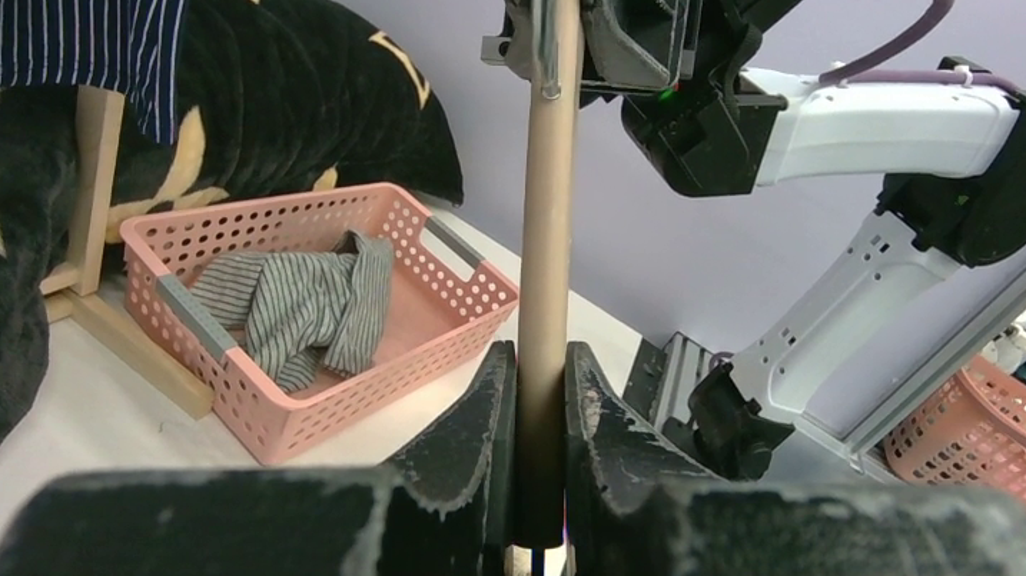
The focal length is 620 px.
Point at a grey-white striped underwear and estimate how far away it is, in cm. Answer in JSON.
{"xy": [306, 299], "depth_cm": 53.0}
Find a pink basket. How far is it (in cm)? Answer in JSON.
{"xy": [450, 309], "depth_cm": 67.1}
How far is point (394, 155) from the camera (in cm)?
77.3
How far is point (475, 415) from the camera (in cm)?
9.7
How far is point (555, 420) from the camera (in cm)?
12.4
